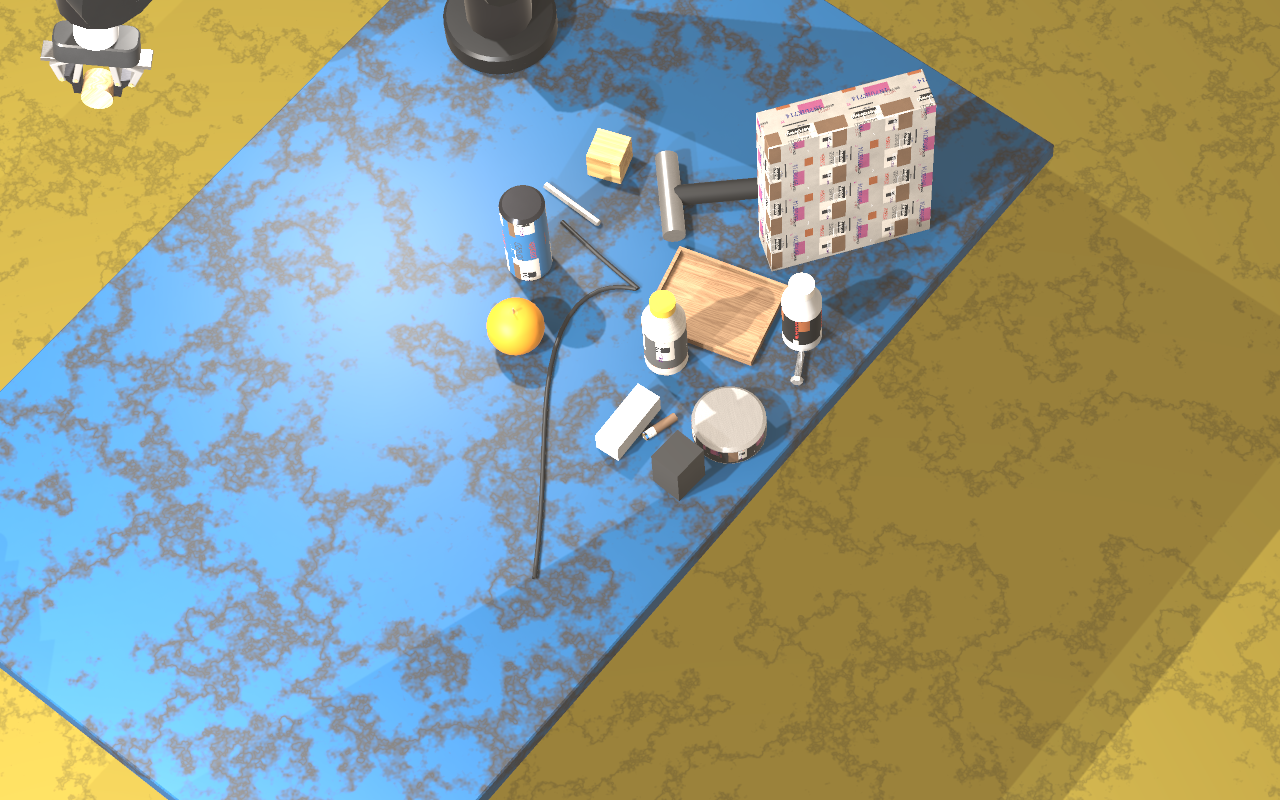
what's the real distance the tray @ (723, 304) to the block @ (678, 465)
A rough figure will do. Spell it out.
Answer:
Twenty-five centimetres.
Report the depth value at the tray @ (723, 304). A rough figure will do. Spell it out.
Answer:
Four hundred eleven centimetres.
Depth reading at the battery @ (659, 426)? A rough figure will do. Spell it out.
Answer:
Four hundred three centimetres.
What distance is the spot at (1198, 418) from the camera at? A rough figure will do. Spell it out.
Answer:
Four hundred ninety-three centimetres.
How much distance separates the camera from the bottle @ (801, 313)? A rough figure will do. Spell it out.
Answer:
Four hundred one centimetres.
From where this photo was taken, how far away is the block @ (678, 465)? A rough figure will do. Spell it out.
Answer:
Three hundred ninety-five centimetres.
